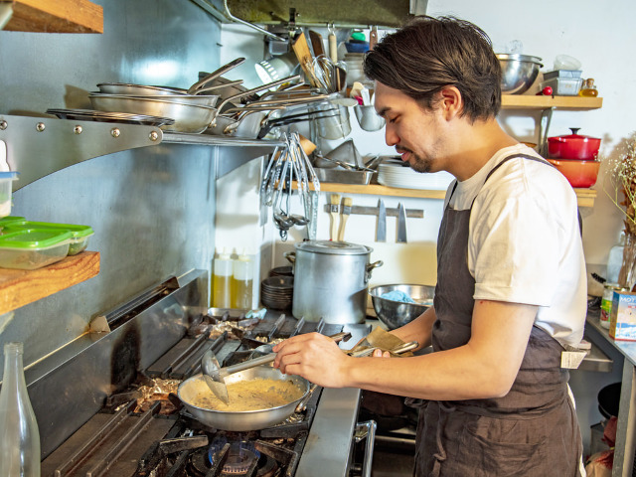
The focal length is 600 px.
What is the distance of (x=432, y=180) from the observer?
2422mm

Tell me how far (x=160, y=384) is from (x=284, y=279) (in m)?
1.04

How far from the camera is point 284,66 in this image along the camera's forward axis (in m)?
2.45

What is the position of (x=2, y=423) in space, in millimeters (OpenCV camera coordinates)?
(-488, 287, 931)

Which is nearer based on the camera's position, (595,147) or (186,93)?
(186,93)

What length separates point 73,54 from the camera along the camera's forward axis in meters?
1.26

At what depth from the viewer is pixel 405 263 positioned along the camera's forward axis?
2719 mm

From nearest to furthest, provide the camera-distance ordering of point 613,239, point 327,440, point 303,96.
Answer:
point 327,440 → point 303,96 → point 613,239

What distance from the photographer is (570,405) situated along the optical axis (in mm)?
1299

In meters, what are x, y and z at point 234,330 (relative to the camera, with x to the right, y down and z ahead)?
(-0.28, 0.30, 1.97)

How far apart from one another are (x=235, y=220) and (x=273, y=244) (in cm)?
40

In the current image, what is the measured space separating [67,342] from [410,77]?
0.91 m

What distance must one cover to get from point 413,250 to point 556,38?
1.09 metres

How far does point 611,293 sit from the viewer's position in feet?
7.20

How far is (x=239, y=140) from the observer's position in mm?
1493

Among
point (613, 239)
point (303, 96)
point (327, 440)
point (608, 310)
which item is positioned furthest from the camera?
point (613, 239)

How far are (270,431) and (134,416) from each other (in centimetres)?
31

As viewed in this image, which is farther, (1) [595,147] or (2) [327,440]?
(1) [595,147]

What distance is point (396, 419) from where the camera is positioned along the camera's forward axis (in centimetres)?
212

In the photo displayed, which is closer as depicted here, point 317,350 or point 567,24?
point 317,350

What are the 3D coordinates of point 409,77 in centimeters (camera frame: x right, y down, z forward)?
(17, -29, 109)

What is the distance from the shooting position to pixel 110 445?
1188 millimetres

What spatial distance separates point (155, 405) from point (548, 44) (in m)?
2.17
